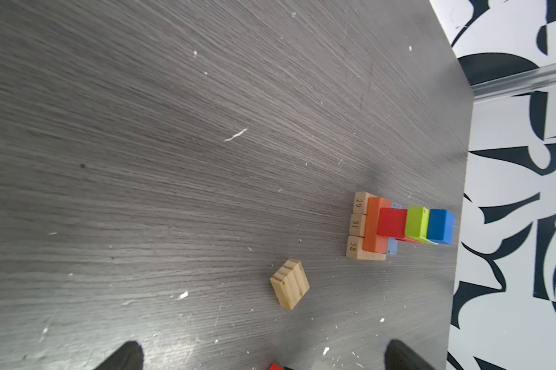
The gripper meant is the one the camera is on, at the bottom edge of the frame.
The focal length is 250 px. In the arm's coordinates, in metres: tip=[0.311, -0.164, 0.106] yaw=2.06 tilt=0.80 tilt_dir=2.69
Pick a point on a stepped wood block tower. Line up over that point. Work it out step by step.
Stepped wood block tower: pixel (397, 227)
Spot straight below the gripper: (167, 292)
Error right in the picture ≈ 0.227 m
Error up in the picture ≈ 0.032 m
Picture right, in the arm's axes = (cos(yaw), sin(yaw)) = (cos(2.06), sin(2.06)) = (-0.470, 0.883)
Picture up, in the arm's axes = (-sin(yaw), cos(yaw)) = (-0.883, -0.470)
Move = error right × picture right + error up × picture up = 0.227 × (-0.470, 0.883) + 0.032 × (-0.883, -0.470) = (-0.135, 0.185) m
Target = tip + move = (0.311, -0.164) + (-0.135, 0.185) = (0.176, 0.021) m
Distance to move = √((-0.135)² + 0.185²) = 0.229 m
Lined up before moving (within 0.02 m)? 0.229 ≥ 0.02, so no
